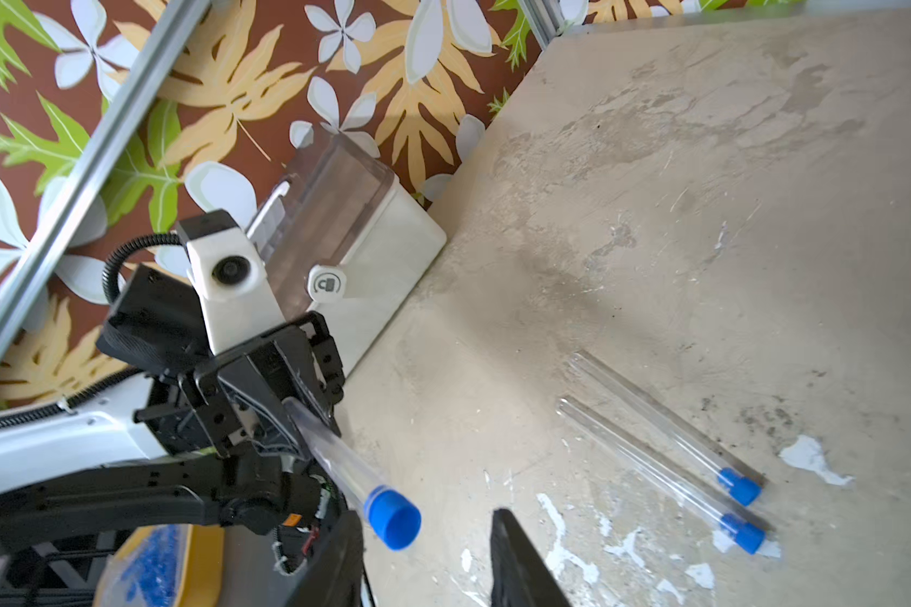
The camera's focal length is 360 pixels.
In the camera image, is it false that the blue stopper seen at (394, 517) isn't on the tube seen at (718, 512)'s right?
(A) yes
(B) no
-> (B)
Seen from the camera, does reaching the blue stopper seen at (394, 517) from its left put the hand between the bright-blue stopper seen at (747, 534) and the blue stopper seen at (394, 517)?
(A) no
(B) yes
-> (A)
If the tube were knocked straight sideways toward the closer of the photo's left and right edges, which edge would it head for, left or right?
(A) right
(B) left
-> (A)
With the camera held level facing north, which way from centre lies the bright-blue stopper seen at (747, 534), east or west?
(A) west
(B) east
-> (B)
